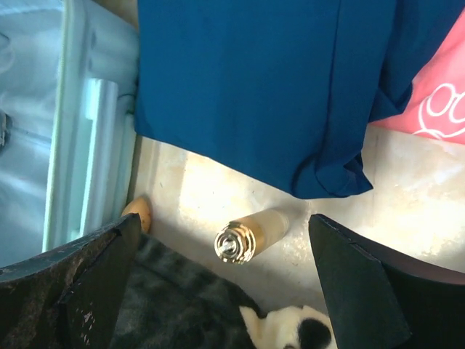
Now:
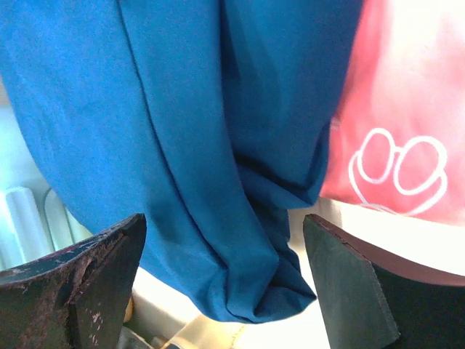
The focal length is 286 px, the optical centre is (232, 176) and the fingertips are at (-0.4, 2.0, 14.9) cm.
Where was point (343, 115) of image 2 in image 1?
[425, 74]
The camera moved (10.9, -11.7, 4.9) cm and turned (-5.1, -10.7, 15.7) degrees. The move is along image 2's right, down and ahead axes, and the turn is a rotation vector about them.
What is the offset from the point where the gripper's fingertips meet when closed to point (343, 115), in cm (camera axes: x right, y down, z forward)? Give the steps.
Same point in image 1: (425, 74)
Lens distortion: small
Without the rotation = (425, 74) rotated by (5.1, 10.7, -15.7) degrees = (478, -43)
Disparity in y = -43 - 115 = -158 px
Pixels from centre = -43 - 176 = -219 px
Depth = (focal length * move down - pixels from centre * move ahead) / disparity = (286 * (-11.7) - (-219) * 4.9) / (-158) = (-3346.2 - (-1073.1)) / (-158) = -2273.1 / (-158) = 14.4 cm
Right of the camera = (x - centre x) * depth / focal length = (343 - 232) * 14.4 / 286 = 5.6 cm
Down from the camera = (y - centre y) * depth / focal length = (115 - 176) * 14.4 / 286 = -3.1 cm
From the fingertips = (right, down, depth) - fingertips = (5.6, -3.1, 14.4) - (-0.4, 2.0, 14.9) = (6.0, -5.1, -0.5) cm
Would closing now pinch that exact spot? no
